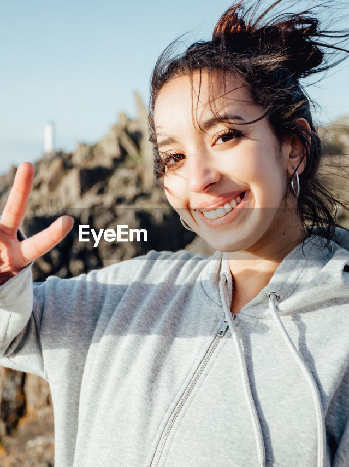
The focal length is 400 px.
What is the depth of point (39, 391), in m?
3.967
